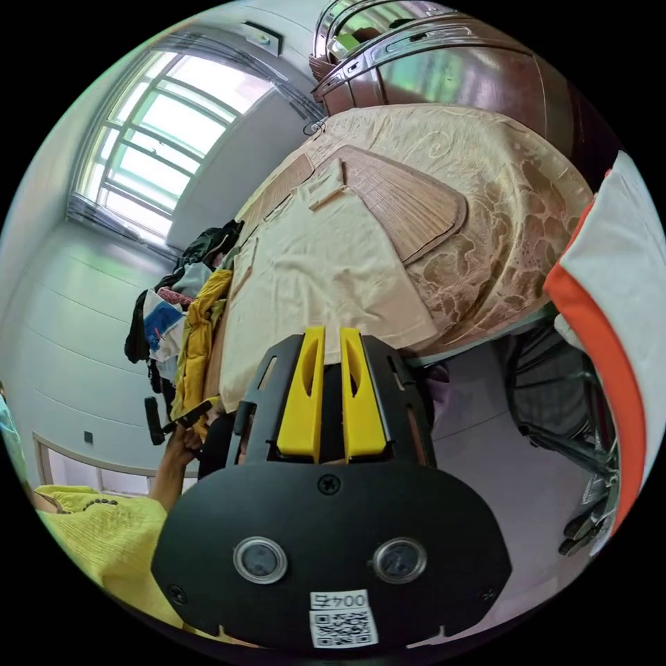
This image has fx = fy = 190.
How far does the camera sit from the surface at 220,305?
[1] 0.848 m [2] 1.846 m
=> [1]
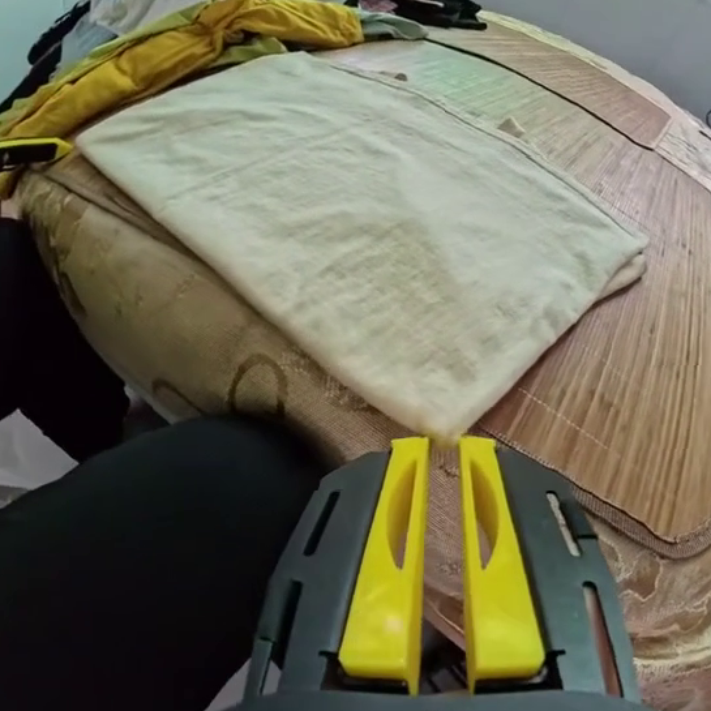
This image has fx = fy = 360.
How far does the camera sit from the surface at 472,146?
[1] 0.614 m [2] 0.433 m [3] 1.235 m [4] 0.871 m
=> [2]
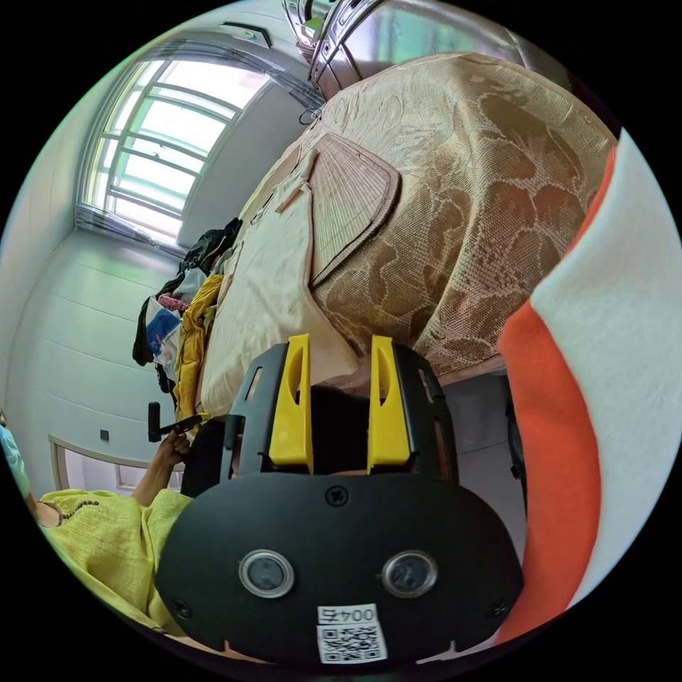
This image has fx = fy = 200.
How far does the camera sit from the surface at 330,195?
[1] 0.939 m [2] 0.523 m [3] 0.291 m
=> [3]
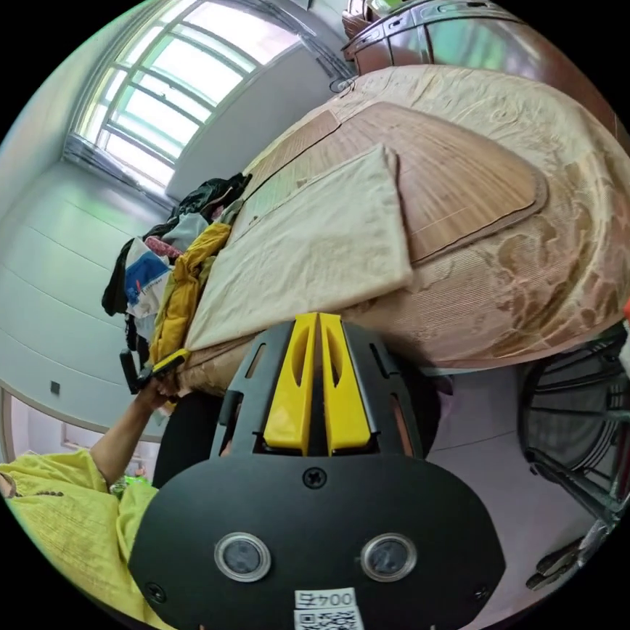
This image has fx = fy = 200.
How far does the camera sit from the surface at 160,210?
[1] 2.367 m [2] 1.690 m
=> [1]
